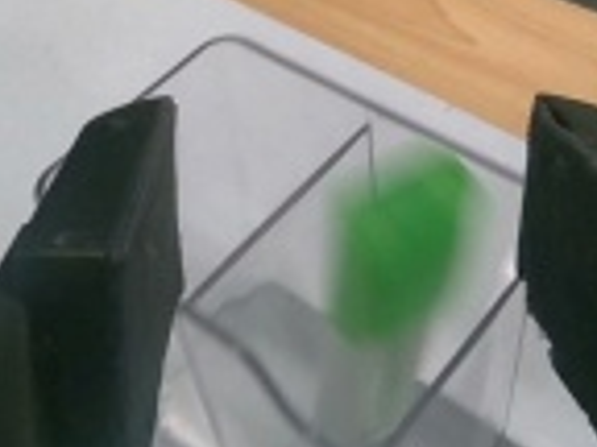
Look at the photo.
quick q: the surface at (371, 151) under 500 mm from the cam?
Yes
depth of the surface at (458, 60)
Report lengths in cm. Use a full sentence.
The surface at (458, 60) is at a depth of 37.1 cm.
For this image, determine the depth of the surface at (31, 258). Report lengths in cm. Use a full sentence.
Relative to the camera, the surface at (31, 258) sits at a depth of 7.2 cm.
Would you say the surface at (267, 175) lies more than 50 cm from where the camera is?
No
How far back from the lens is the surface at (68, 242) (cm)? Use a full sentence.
The depth of the surface at (68, 242) is 7.3 cm.
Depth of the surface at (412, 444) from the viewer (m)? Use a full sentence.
The camera sees the surface at (412, 444) at a depth of 0.172 m.
